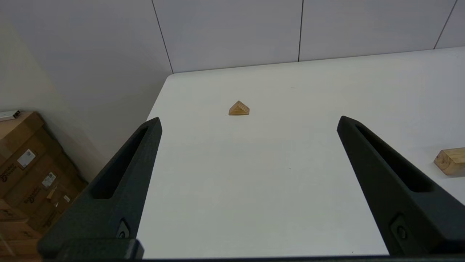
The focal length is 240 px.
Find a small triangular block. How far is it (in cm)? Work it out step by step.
Pixel: (239, 109)
Edges: (230, 108), (248, 108)
Size in pixels = 248 - 230 = 18 px
Physical size ~ 4.1 cm
Depth = focal length * physical size / size in pixels = 240 * 4.1 / 18 = 54.7 cm
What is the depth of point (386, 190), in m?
0.08
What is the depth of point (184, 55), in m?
0.71
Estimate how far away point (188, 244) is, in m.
0.32
